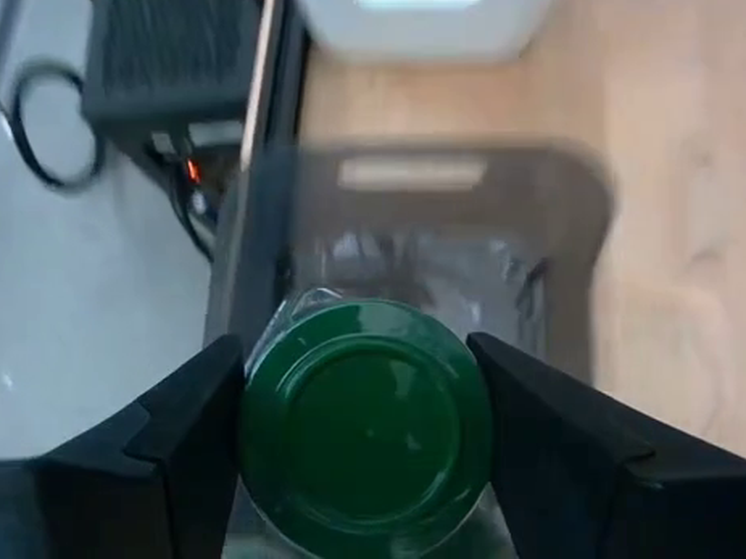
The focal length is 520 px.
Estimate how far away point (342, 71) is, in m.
0.296
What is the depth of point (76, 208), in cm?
129.5
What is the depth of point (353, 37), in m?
0.268
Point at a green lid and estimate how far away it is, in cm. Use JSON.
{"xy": [366, 419], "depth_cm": 8.7}
